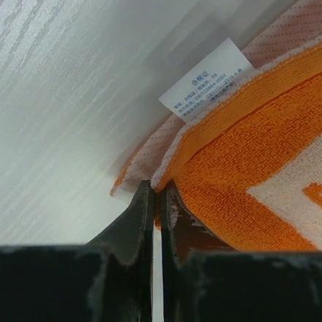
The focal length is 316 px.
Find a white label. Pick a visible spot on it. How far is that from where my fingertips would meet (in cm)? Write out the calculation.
Where the fingertips would meet: pixel (159, 187), depth ≈ 14.9 cm
White label: pixel (206, 81), depth ≈ 12.9 cm
Forward = object depth - fingertip depth = 12.9 - 14.9 = -2.0 cm
Right of the fingertips ≈ 2.0 cm
Down from the fingertips ≈ -4.6 cm
Distance = √(forward² + right² + down²) = √((-2.0)² + 2.0² + (-4.6)²) = 5.4 cm
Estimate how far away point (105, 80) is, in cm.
12.8
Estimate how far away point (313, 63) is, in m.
0.12
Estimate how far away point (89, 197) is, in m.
0.16
